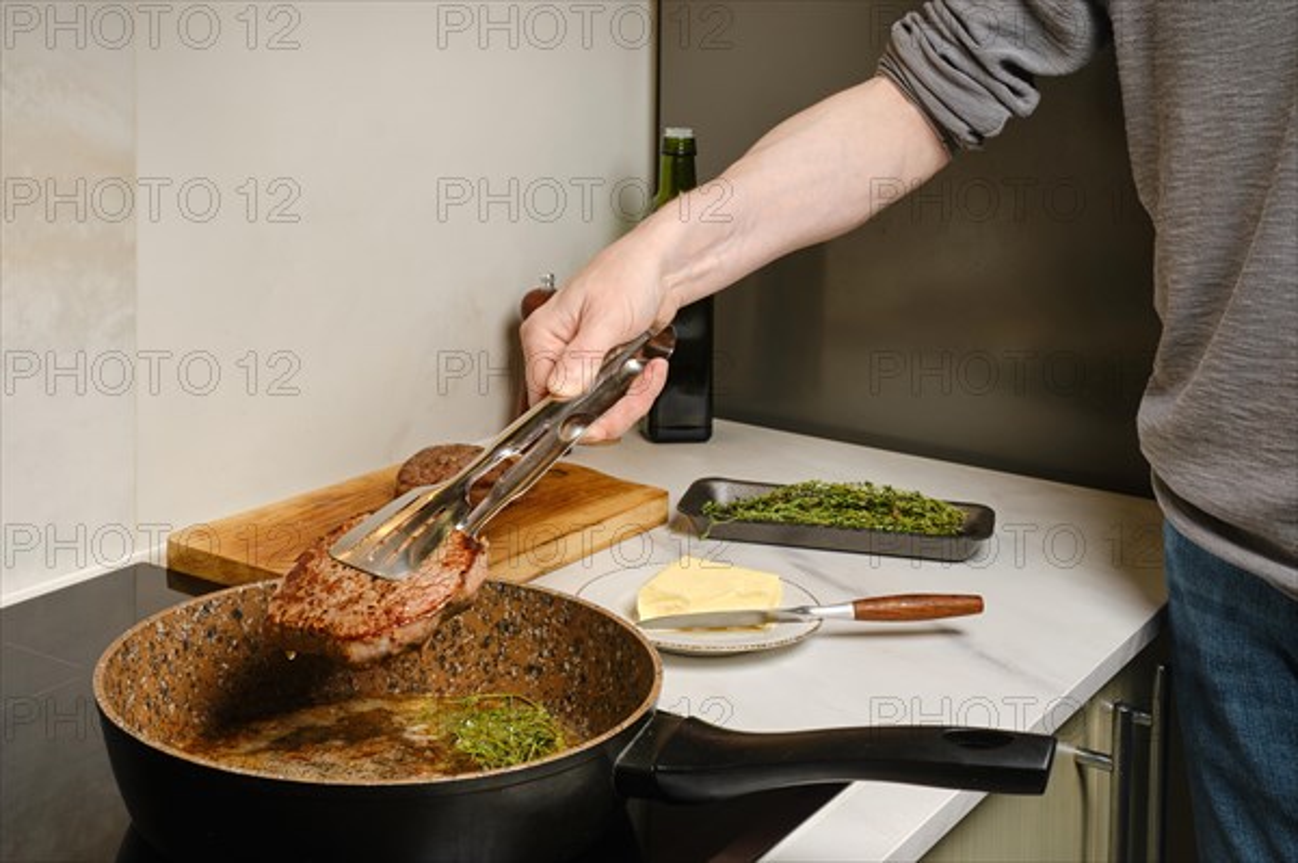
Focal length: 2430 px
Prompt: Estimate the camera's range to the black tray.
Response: 1.69 m.

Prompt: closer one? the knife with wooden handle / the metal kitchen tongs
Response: The metal kitchen tongs.

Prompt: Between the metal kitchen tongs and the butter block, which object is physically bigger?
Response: The metal kitchen tongs.

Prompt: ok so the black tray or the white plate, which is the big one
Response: The black tray.

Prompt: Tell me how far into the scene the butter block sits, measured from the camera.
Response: 1.52 m.

